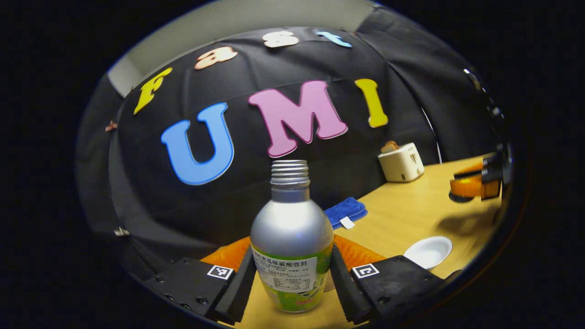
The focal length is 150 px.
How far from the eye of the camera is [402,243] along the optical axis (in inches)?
7.98

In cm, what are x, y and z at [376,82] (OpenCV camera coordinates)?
(43.0, -49.4, 53.0)

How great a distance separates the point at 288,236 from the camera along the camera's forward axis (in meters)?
0.081

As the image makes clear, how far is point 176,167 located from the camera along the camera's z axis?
0.401 m

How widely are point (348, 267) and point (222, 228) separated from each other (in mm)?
490

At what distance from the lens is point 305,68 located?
48.6cm

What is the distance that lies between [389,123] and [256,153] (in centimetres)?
63.0

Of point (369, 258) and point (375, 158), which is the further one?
point (375, 158)

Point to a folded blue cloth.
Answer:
[346,211]

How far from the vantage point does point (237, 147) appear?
43.7cm

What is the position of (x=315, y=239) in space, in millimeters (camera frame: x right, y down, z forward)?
(15, 53, 82)

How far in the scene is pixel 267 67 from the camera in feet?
1.511

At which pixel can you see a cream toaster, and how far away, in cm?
(401, 162), 47.4 cm

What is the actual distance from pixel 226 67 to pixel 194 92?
18.4 centimetres

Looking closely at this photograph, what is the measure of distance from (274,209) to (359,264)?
77 mm

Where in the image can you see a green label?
(292,283)

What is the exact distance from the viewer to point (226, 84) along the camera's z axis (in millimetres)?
443

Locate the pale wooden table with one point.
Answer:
(407,214)

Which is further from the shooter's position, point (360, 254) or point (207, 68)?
point (207, 68)

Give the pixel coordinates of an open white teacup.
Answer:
[428, 252]

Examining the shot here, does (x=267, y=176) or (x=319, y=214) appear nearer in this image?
(x=319, y=214)

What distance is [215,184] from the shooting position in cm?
42.5
